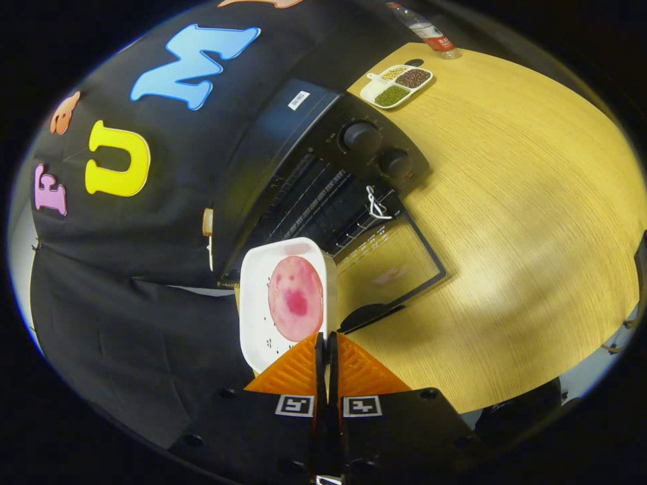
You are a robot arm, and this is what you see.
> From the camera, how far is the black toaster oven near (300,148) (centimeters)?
18.4 cm
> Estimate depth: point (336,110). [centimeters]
15.8 cm
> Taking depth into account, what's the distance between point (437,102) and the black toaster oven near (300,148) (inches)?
12.4 in
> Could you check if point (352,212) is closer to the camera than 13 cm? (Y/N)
N
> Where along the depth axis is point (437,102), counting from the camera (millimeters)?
273 mm
